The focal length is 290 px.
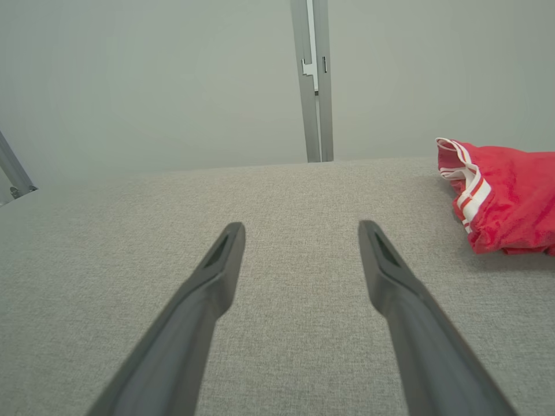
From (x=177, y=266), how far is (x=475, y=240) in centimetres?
27.5

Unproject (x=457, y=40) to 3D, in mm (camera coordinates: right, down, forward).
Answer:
(399, -373, 600)

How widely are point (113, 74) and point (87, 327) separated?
73.6 centimetres

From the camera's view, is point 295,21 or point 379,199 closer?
point 379,199

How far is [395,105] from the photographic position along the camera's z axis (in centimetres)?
69.4

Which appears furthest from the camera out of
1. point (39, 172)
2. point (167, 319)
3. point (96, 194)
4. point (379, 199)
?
point (39, 172)

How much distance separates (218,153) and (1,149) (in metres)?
0.717

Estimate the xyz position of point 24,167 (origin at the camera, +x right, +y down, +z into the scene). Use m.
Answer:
(-0.863, -0.139, 0.979)

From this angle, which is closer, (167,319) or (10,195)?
(167,319)

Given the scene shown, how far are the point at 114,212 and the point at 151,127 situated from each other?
1.619 feet

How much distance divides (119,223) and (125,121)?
567mm

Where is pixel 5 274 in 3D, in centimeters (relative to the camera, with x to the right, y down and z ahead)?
(-31.7, 7.7, 33.2)

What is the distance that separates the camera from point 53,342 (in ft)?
0.797

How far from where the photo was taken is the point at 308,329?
21.3cm

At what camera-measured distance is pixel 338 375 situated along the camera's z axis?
18.6 centimetres

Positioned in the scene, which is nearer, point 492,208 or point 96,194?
point 492,208

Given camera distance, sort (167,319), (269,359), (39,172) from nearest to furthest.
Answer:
(167,319)
(269,359)
(39,172)

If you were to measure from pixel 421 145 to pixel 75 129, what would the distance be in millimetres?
1000

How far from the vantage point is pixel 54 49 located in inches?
29.28

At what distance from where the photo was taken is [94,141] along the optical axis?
2.900ft

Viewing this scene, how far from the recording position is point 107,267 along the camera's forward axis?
30.8cm

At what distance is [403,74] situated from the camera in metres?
0.654

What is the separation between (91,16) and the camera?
68.7 centimetres
